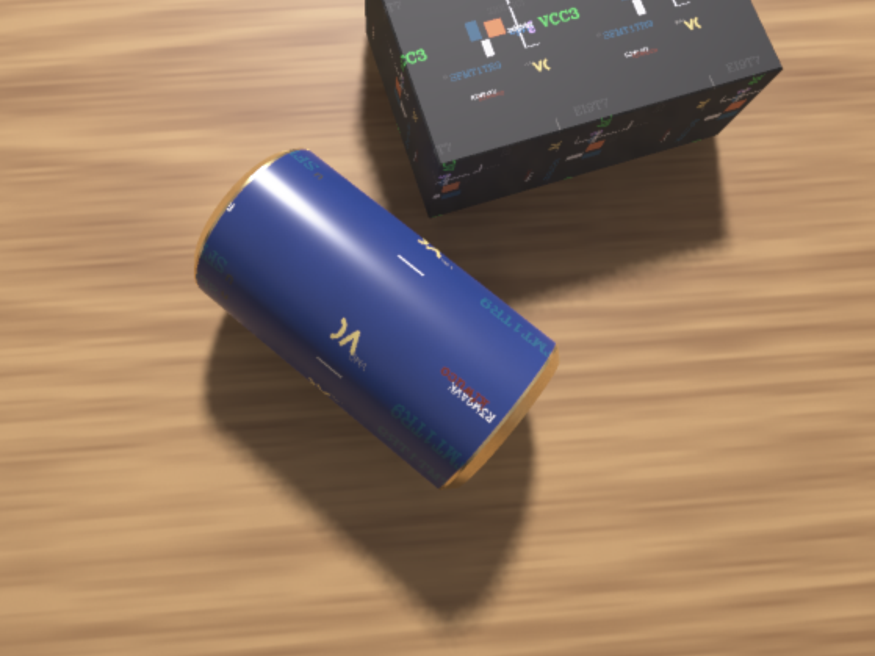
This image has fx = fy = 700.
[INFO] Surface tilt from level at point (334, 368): 52 degrees
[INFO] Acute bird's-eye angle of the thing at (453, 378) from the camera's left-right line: 39 degrees
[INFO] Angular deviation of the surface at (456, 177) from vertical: 0 degrees
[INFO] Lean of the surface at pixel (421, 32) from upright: 90 degrees
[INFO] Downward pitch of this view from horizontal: 77 degrees
